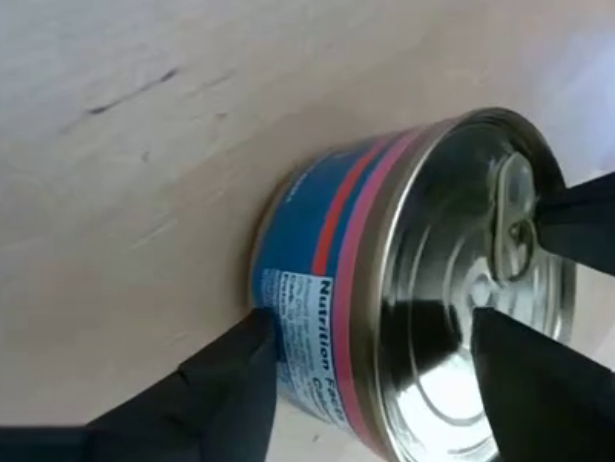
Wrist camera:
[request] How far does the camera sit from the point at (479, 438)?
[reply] Around 11.4 centimetres.
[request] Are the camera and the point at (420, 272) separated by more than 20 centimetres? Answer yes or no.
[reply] no
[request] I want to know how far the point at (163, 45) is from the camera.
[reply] The camera is 11.4 centimetres from the point at (163, 45).
